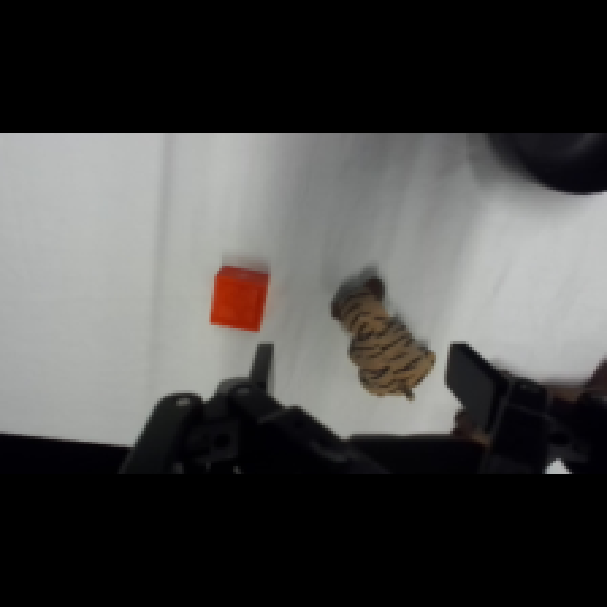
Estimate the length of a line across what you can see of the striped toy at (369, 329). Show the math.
Real size ≈ 14.5 cm
Edge pixels: (338, 285), (412, 389)
Size in pixels = √((412 - 338)² + (389 - 285)²) = 128 px
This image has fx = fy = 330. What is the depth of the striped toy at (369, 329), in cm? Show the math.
Depth = focal length · real size / size in pixels = 330 · 14.5 / 128 = 37.4 cm
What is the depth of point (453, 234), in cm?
38.2
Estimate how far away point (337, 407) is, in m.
0.45
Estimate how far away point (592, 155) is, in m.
0.35
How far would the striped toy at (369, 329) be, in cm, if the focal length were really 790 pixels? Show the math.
Depth = focal length · real size / size in pixels = 790 · 14.5 / 128 = 89.5 cm
